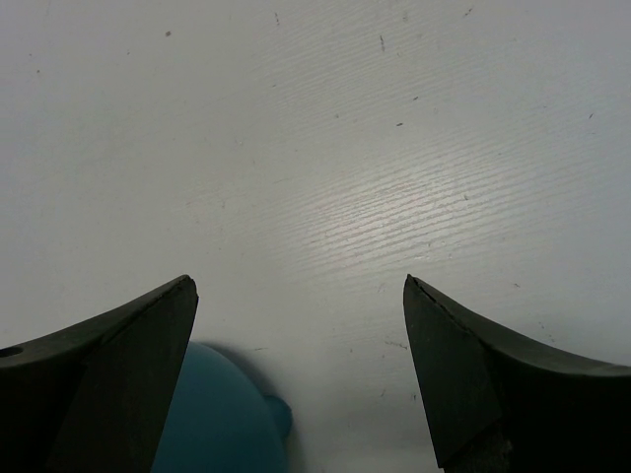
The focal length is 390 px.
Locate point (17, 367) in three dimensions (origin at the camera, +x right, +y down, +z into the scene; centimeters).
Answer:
(-4.8, 2.0, 6.2)

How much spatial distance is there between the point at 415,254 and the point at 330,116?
0.422 feet

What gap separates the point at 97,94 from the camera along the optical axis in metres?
0.423

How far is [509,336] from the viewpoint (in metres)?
0.089

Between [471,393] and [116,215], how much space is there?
39.6 centimetres

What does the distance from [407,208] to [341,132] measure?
8.1cm

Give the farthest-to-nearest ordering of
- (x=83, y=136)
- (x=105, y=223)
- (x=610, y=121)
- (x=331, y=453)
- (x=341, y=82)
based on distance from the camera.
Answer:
1. (x=83, y=136)
2. (x=105, y=223)
3. (x=341, y=82)
4. (x=331, y=453)
5. (x=610, y=121)

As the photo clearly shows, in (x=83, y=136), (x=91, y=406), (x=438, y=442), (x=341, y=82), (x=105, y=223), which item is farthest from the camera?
(x=83, y=136)

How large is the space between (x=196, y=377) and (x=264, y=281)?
10.1cm

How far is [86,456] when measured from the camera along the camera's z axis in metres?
0.080

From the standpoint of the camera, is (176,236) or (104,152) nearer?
(176,236)

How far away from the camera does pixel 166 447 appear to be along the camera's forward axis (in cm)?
18.9

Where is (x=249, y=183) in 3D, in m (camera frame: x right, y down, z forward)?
(-0.057, -0.051, 0.333)

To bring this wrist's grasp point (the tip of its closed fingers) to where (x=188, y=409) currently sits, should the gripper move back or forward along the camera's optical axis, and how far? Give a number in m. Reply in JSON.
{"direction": "forward", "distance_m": 0.064}

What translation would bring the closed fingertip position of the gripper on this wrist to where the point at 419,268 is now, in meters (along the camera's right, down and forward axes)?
(0.079, 0.002, 0.122)

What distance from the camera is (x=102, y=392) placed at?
84mm

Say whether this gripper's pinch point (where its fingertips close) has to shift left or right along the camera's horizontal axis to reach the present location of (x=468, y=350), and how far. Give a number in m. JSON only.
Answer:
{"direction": "right", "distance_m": 0.041}

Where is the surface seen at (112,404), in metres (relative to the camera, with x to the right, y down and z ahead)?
(-0.047, 0.038, 0.088)

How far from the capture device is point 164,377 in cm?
11.8

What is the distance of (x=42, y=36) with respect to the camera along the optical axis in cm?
47.1

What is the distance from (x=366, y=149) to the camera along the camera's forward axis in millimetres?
294

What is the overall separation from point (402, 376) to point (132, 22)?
44.2 cm

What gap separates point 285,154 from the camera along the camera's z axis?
0.322 m

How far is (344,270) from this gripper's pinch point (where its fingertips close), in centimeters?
14.6

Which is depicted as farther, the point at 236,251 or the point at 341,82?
the point at 236,251

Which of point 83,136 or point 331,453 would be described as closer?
point 331,453

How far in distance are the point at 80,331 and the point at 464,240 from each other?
9.16 inches
